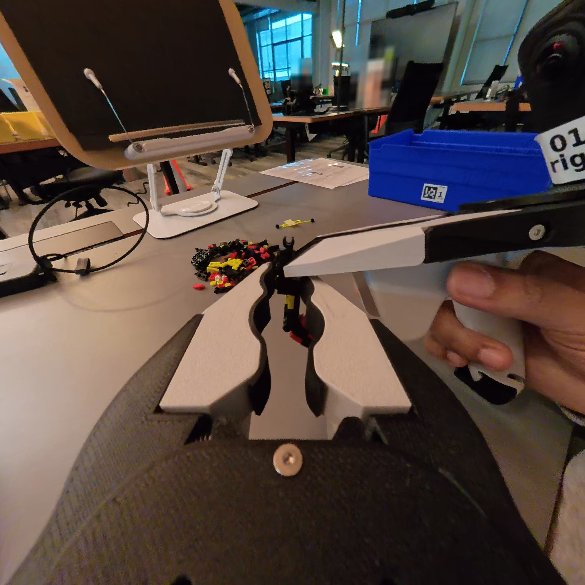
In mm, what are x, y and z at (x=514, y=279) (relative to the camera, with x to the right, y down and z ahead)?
(96, -6, 106)

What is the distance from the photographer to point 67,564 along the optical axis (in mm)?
38

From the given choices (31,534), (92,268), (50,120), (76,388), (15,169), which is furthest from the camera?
(15,169)

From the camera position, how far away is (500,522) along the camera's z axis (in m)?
0.045

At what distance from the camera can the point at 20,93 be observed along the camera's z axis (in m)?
1.264

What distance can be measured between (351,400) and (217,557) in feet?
0.133

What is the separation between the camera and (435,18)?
427.7cm

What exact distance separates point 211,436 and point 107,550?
0.025 m

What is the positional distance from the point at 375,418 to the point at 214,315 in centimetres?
6.5

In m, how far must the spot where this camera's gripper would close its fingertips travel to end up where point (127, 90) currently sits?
0.381

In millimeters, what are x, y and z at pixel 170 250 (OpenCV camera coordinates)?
(-199, -69, 400)

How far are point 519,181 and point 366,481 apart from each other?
0.501 metres

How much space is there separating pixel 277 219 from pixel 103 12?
34.1 cm

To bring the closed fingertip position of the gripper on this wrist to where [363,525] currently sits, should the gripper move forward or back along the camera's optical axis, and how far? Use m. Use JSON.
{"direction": "back", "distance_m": 0.111}

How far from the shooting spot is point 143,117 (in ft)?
1.120

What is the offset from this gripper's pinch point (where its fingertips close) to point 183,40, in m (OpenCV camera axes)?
(-0.163, -0.362, 0.214)

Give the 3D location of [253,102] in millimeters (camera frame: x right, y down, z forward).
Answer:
(-69, -340, 440)

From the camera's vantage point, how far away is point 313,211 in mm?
495

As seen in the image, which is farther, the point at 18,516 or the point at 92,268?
the point at 92,268

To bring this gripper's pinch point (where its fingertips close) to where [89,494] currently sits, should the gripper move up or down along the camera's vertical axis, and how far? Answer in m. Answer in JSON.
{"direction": "down", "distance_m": 0.054}

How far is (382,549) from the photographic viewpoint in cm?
4.0

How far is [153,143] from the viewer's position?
0.341 meters

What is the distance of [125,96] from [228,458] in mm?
457

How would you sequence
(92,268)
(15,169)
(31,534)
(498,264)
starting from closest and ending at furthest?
(498,264) → (31,534) → (92,268) → (15,169)

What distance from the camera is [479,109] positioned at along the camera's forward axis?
1.297m

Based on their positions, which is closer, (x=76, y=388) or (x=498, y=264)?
(x=498, y=264)

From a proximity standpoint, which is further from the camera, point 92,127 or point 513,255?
point 92,127
